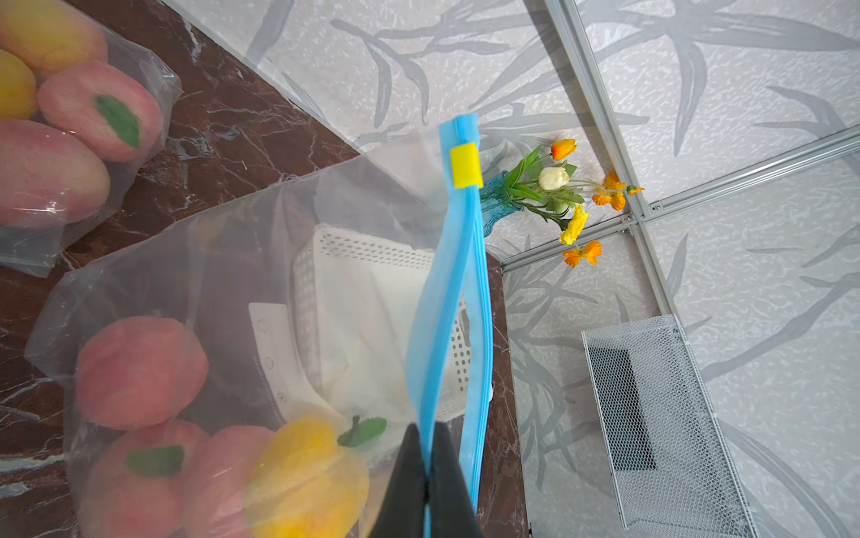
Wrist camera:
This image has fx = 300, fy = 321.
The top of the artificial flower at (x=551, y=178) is thirty centimetres above the table.
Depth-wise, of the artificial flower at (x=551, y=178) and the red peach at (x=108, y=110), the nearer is the red peach.
